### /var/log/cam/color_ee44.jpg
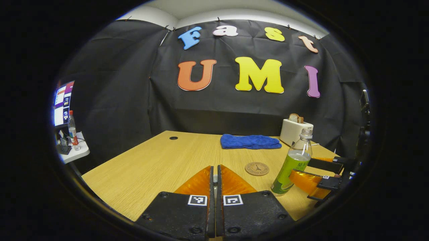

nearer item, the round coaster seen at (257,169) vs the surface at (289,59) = round coaster seen at (257,169)
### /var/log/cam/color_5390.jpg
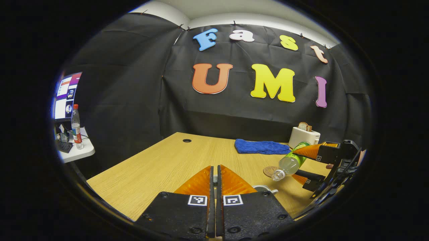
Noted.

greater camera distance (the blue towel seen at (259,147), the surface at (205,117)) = surface at (205,117)
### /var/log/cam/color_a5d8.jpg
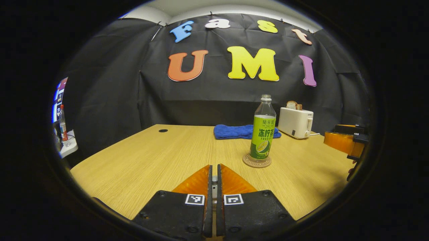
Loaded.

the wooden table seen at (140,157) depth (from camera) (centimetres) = 26
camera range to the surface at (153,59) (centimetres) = 64
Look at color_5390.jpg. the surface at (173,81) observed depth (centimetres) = 78
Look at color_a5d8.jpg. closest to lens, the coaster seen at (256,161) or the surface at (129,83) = coaster seen at (256,161)
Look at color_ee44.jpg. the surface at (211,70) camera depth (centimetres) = 70
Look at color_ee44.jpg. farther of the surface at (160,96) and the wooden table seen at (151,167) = surface at (160,96)
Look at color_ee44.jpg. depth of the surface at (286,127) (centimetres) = 54
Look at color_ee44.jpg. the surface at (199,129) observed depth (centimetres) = 75
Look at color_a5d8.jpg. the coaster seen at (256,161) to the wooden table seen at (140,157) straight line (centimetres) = 35
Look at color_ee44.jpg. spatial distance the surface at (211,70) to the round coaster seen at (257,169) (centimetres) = 74
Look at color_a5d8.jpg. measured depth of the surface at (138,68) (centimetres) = 62
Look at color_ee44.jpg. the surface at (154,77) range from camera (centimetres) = 75
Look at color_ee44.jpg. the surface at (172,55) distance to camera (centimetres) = 73
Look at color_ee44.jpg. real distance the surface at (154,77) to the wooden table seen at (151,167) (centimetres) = 83
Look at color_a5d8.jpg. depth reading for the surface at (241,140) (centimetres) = 44
